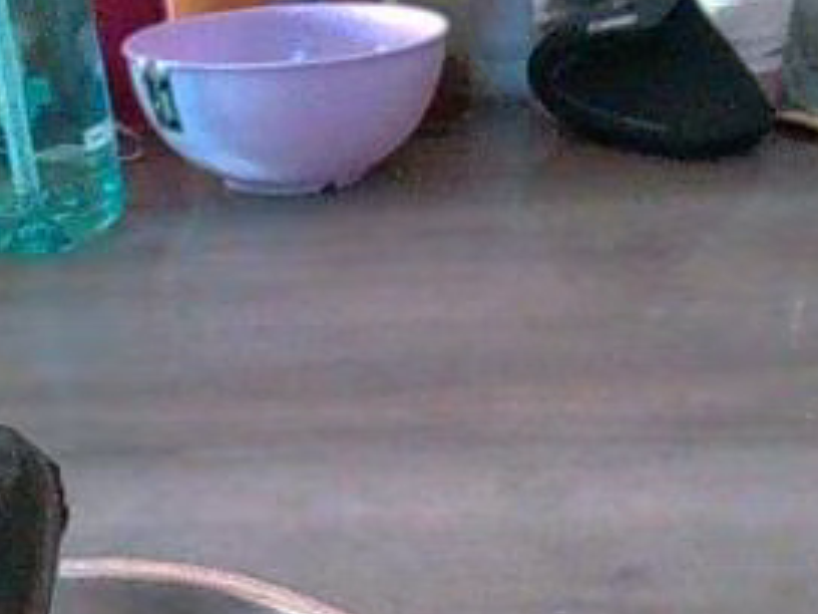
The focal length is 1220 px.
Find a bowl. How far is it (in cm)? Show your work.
Position in the image: (281, 97)
Opposite edges: (139, 99), (431, 99)
Span in the image = 431 − 139 = 292 px
Physical span ≈ 11.7 cm
Depth = focal length × physical span / span in the image = 1220 × 11.7 / 292 = 48.9 cm
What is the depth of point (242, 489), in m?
0.292
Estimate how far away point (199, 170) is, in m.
0.538
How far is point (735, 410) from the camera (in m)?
0.312
